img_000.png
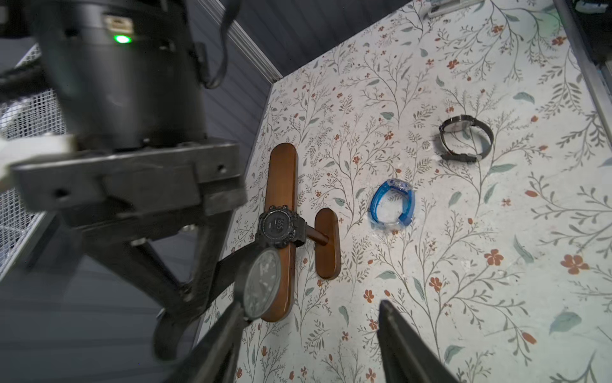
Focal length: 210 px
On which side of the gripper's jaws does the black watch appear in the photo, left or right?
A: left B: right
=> B
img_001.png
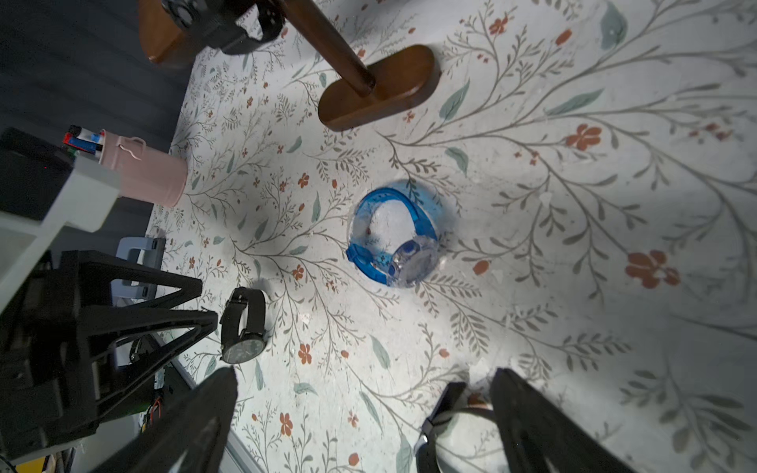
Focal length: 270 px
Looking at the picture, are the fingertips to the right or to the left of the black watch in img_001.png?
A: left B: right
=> B
